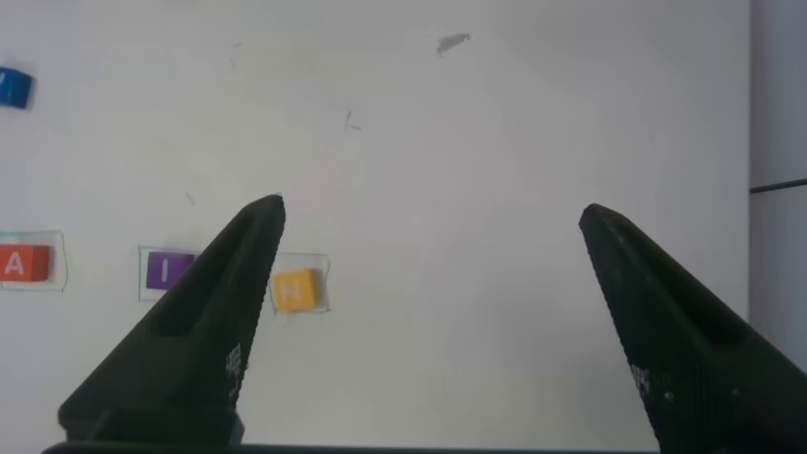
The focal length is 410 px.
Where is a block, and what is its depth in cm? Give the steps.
Location: (23, 257)
Edges: (25, 245), (25, 281)
Apparent size = 281 - 245 = 36 px
Real size ≈ 2.9 cm
Depth = focal length * real size / apparent size = 410 * 2.9 / 36 = 33.0 cm
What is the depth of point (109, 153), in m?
0.34
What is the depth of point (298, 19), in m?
0.34
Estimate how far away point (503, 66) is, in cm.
33.2
